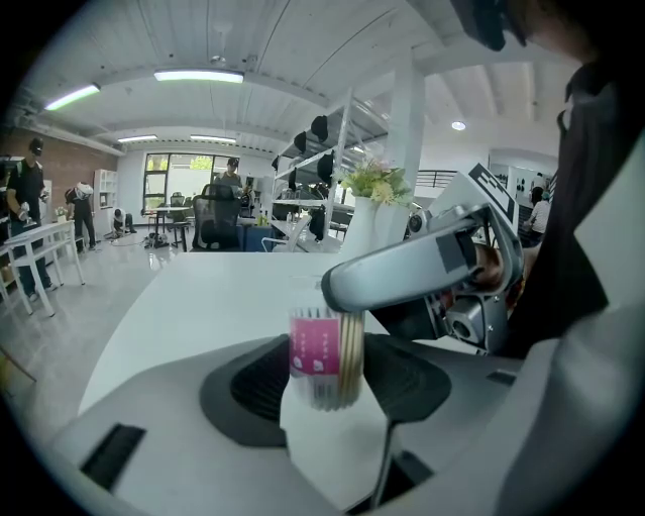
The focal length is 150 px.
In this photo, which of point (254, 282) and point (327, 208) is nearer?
point (254, 282)

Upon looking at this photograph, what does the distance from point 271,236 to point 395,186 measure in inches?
64.38

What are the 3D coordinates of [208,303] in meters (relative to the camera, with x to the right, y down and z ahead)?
(-0.208, 0.082, 0.234)

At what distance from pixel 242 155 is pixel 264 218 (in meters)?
3.58

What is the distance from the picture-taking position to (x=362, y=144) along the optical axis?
1061mm

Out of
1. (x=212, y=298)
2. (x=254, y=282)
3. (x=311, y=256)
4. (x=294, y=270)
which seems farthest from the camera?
(x=311, y=256)

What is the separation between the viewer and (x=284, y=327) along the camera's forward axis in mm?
235

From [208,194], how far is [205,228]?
35.6cm

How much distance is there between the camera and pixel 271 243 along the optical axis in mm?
1766

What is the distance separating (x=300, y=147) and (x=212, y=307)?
5.813 ft

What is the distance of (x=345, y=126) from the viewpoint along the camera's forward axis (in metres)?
0.93

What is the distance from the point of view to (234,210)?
146.4cm

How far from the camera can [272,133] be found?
3054 millimetres

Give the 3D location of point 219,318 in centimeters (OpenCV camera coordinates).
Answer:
(-16.8, 9.9, 21.2)

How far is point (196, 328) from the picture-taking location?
0.18 meters

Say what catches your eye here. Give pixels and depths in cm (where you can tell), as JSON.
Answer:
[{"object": "cotton swab container", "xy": [321, 354]}, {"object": "white tabletop", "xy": [193, 304], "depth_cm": 21.9}]

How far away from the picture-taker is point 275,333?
8.57 inches

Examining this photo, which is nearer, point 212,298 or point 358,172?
point 212,298
